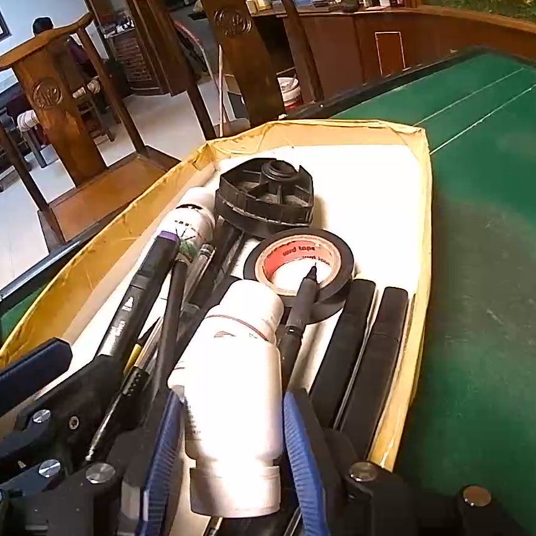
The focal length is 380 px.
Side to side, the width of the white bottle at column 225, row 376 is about 0.030 meters.
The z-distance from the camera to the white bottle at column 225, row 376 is 0.114 meters.
